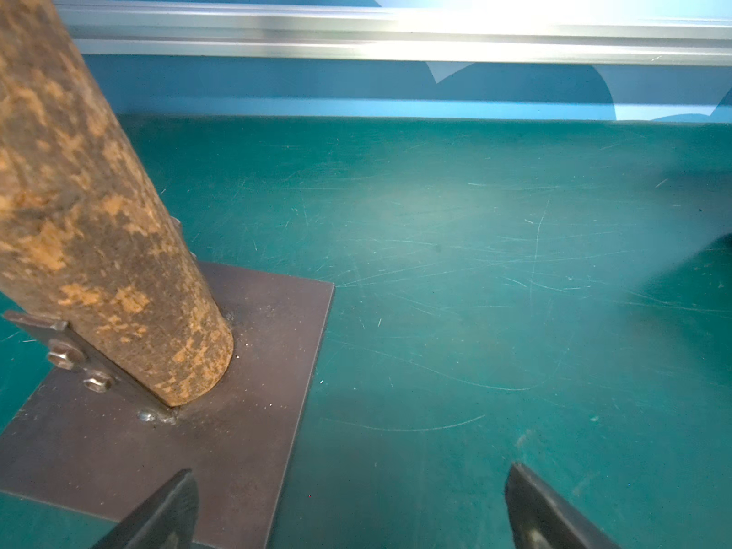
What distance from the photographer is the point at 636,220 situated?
26.7 centimetres

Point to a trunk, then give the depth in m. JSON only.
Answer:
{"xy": [58, 214], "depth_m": 0.074}

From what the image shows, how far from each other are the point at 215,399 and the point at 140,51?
30.9cm

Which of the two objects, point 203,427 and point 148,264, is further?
point 203,427

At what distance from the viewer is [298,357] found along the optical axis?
0.559ft

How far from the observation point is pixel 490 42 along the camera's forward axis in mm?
303

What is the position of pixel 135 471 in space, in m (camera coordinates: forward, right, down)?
(0.131, -0.106, 0.085)

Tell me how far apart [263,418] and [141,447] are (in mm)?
57

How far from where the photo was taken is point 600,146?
0.340 metres

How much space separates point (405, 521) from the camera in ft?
0.430

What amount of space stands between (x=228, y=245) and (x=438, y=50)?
0.837 ft

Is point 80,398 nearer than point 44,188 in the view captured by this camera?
No

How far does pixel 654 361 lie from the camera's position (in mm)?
188

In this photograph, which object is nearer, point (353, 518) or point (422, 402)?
point (353, 518)

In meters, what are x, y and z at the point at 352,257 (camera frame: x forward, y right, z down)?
(0.220, -0.011, -0.011)

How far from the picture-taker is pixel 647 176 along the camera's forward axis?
0.311m

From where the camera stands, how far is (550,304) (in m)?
0.208

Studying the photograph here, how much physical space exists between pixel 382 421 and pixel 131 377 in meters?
0.114

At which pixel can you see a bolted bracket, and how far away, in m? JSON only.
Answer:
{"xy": [72, 354], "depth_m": 0.096}
